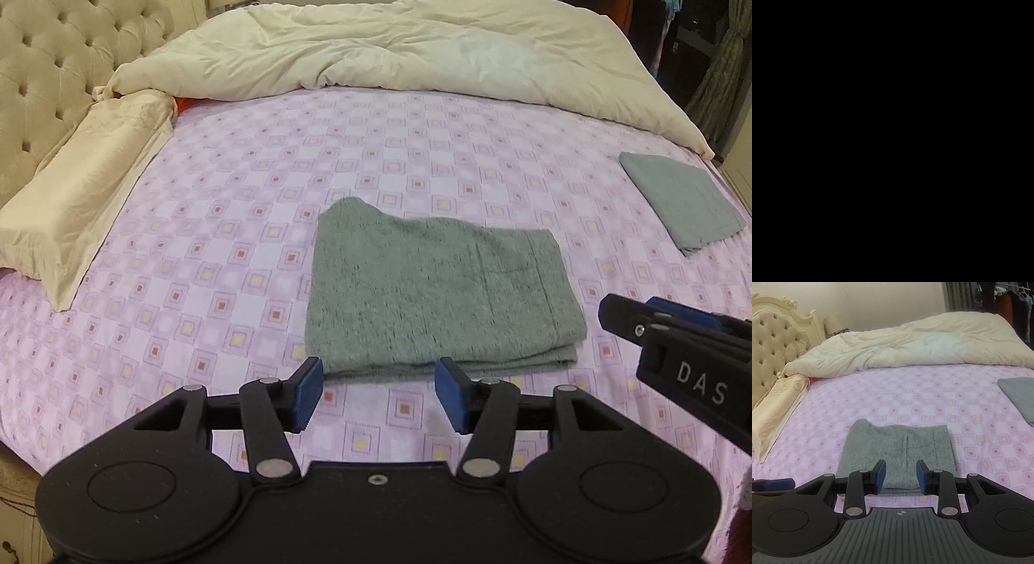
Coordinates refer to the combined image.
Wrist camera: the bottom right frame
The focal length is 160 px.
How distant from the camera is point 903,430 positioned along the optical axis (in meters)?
0.456

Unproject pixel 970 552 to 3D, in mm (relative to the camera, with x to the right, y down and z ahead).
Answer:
(23, 39, 33)

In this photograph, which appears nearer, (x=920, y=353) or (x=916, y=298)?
(x=920, y=353)

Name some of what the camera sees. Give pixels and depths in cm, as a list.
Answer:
- cream duvet (920,345): 77.7 cm
- cream pillow (771,416): 63.5 cm

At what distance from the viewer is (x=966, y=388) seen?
0.540 m

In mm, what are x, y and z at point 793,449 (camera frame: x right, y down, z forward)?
(-374, 93, 519)

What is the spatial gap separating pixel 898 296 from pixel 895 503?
76.99 inches

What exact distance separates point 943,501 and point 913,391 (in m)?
0.560

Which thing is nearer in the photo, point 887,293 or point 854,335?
point 854,335

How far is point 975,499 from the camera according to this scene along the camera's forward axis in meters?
0.065

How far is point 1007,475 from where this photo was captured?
0.927 ft

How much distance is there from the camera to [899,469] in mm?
361

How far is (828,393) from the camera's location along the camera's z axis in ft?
2.485

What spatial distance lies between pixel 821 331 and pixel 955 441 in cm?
173.9

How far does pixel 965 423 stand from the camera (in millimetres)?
425

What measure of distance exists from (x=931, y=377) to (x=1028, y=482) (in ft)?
1.719

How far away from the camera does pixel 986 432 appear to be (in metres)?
0.384

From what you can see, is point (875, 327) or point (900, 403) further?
point (875, 327)
